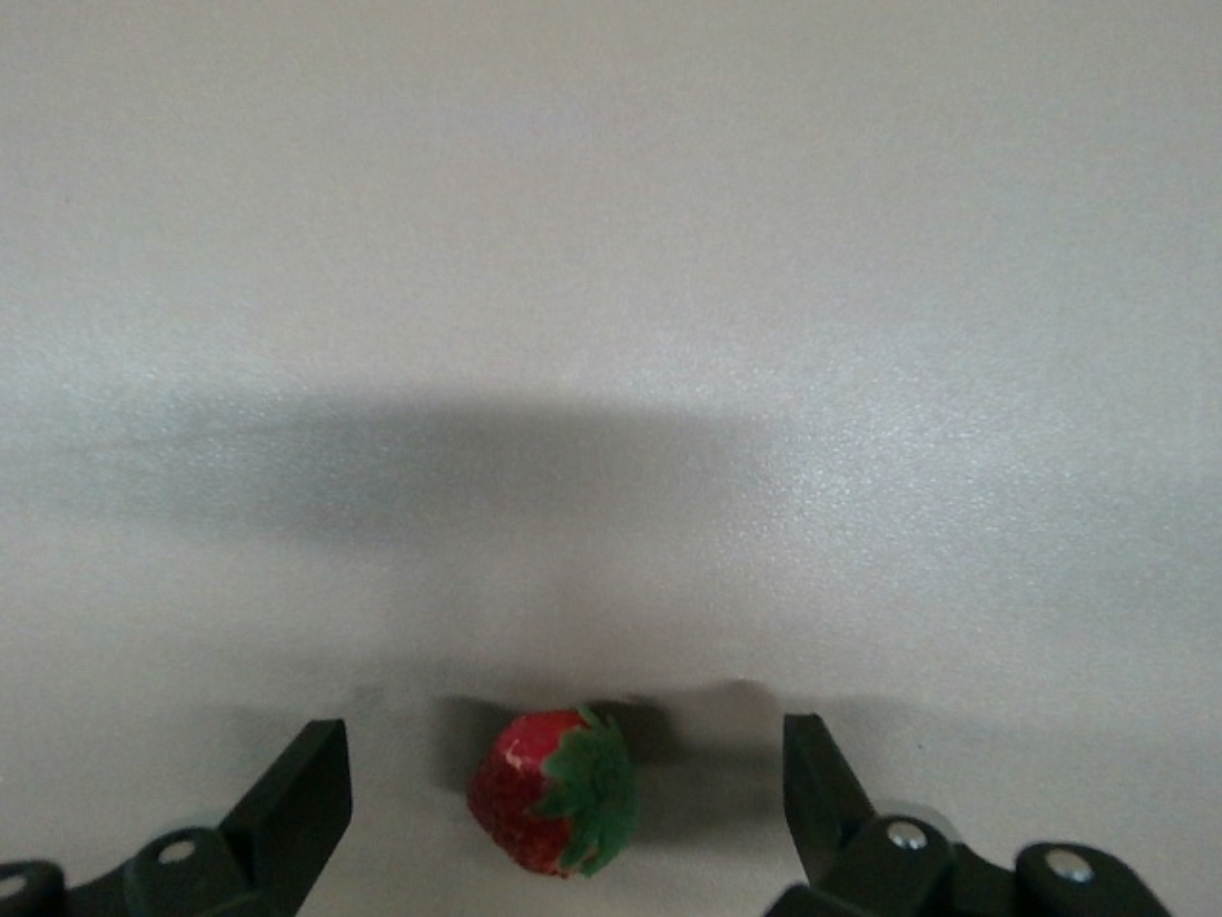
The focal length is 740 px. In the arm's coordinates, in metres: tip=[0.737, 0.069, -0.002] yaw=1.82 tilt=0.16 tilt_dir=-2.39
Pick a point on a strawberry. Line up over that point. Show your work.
Strawberry: at (558, 793)
Where the gripper would land: (567, 730)
Gap right in the image ≈ 0.002 m
Gap up in the image ≈ -0.006 m
Image right, in the arm's axes = (cos(yaw), sin(yaw)) = (cos(1.82), sin(1.82)) = (-0.247, 0.969)
Image up, in the arm's axes = (-sin(yaw), cos(yaw)) = (-0.969, -0.247)
Move = gap right · image right + gap up · image up = 0.002 · (-0.247, 0.969) + (-0.006) · (-0.969, -0.247) = (0.005, 0.003) m
Target = tip + move = (0.737, 0.069) + (0.005, 0.003) = (0.742, 0.072) m
Length of the move = √(0.005² + 0.003²) = 0.006 m
Lined up before moving (within 0.02 m)? 0.006 < 0.02, so yes
